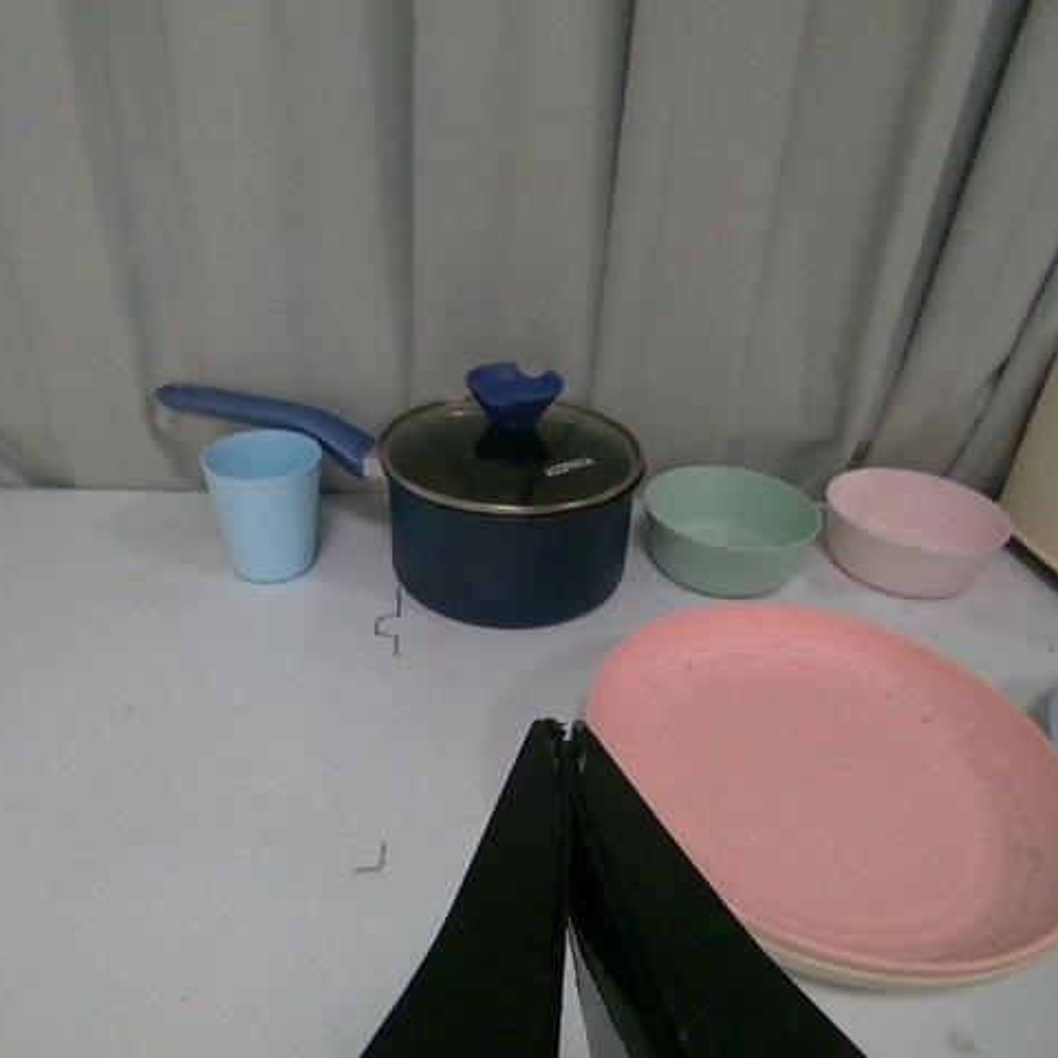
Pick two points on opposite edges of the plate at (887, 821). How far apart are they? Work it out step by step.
Physical size ≈ 22.8 cm
Opposite edges: (709, 607), (1011, 969)
Size in the image = √((1011 − 709)² + (969 − 607)²) = 471 px
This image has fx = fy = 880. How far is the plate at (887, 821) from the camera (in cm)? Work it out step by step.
Depth = focal length × physical size ÷ size in the image = 880 × 22.8 ÷ 471 = 42.6 cm
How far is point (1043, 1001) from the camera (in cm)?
34.4
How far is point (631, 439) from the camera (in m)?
0.577
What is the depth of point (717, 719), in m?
0.469
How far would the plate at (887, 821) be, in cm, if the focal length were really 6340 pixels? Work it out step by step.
Depth = focal length × physical size ÷ size in the image = 6340 × 22.8 ÷ 471 = 306.9 cm
